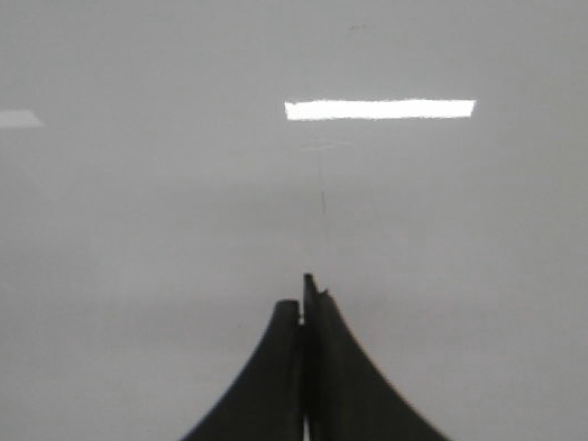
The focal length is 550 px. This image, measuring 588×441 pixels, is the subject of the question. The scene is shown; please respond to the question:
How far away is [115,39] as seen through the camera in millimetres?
311

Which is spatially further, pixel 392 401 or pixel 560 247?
pixel 560 247

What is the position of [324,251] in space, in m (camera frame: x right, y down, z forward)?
(0.018, 0.019, 0.329)

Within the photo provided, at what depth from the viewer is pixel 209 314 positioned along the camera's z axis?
342 mm

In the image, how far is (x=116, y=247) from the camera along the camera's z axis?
33.5cm

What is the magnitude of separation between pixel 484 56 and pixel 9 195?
0.943 feet

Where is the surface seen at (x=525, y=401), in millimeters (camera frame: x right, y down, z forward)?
(143, 111, 345)

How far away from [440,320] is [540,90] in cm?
14.5

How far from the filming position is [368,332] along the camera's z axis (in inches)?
13.38

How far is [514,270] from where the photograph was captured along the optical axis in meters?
0.327

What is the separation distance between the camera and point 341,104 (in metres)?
0.308

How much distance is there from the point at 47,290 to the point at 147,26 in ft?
0.566

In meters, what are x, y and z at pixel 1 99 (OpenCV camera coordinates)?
(-0.170, -0.071, 0.322)

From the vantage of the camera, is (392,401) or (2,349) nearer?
(392,401)

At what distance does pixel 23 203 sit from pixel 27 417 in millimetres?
140

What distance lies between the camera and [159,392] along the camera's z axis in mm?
358

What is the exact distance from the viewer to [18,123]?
324 mm

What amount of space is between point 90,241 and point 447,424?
248 mm

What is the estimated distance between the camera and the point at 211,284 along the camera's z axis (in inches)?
13.26

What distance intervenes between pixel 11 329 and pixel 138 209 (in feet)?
0.388
